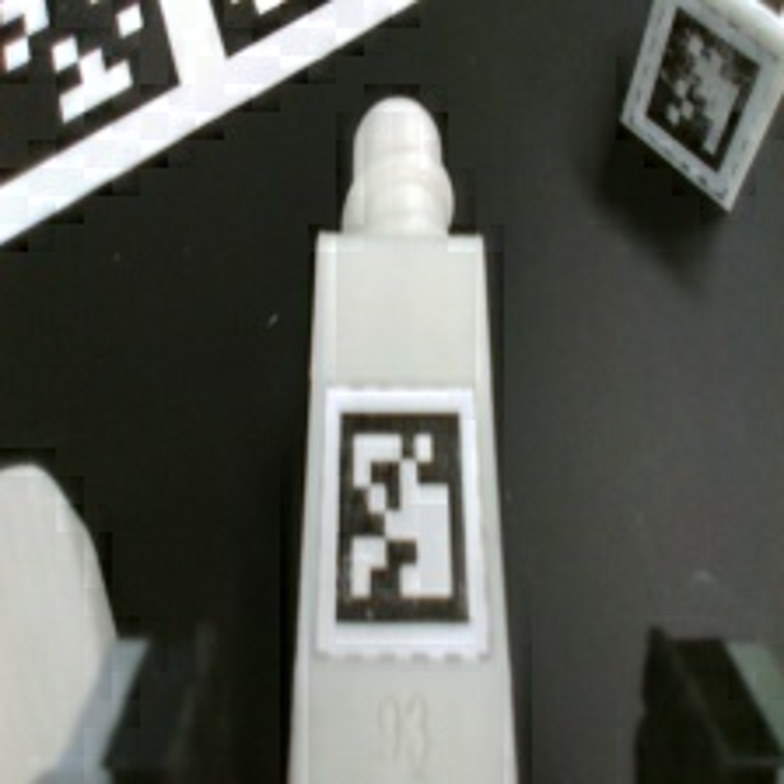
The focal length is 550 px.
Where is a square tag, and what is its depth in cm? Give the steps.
Position in the image: (400, 558)
Edge pixels: (323, 523), (477, 523)
Span in the image = 477 - 323 = 154 px
Real span: about 2.3 cm
Distance from the camera = focal length * real span / span in the image = 550 * 2.3 / 154 = 8.2 cm
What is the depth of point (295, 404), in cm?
12.4
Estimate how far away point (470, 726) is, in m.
0.07
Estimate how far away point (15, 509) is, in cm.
9.3
